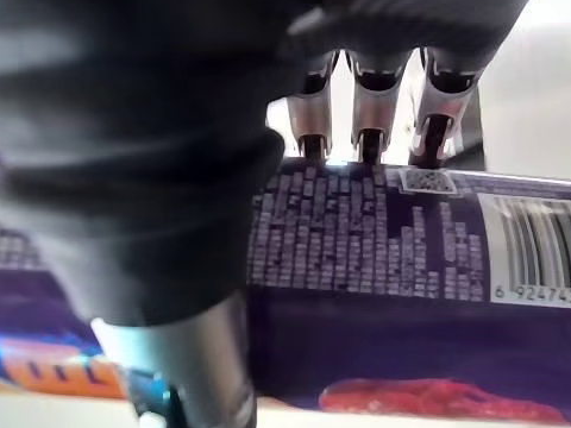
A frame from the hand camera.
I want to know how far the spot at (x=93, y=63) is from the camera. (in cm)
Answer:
4.1 centimetres.
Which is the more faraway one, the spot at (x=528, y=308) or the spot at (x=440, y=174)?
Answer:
The spot at (x=440, y=174).
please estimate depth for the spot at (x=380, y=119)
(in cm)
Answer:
12.8 centimetres.
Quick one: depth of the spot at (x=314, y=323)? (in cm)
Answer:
8.9 centimetres.
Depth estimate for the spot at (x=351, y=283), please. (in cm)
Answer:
9.0 centimetres.
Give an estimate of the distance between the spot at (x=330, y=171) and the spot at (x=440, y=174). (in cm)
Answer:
3.4 centimetres.
